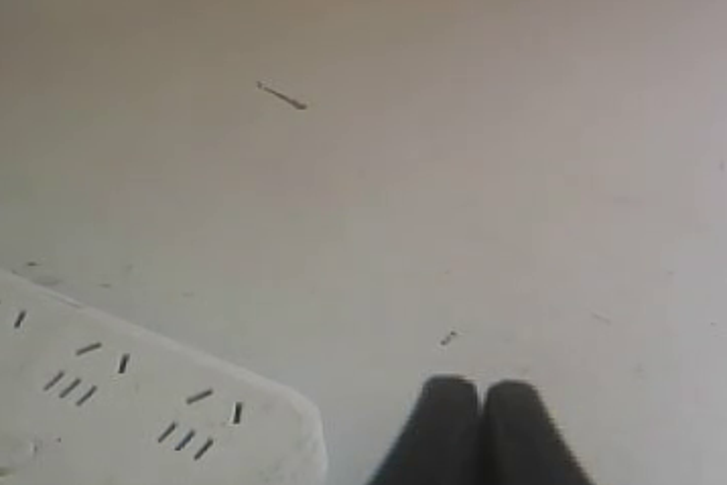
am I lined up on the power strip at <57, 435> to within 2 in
No.

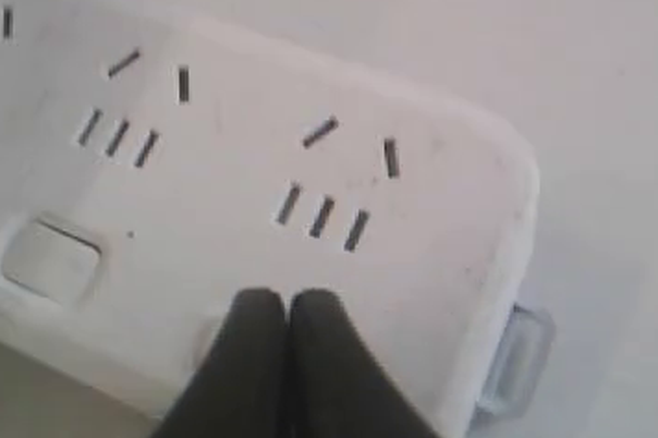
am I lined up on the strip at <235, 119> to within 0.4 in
No.

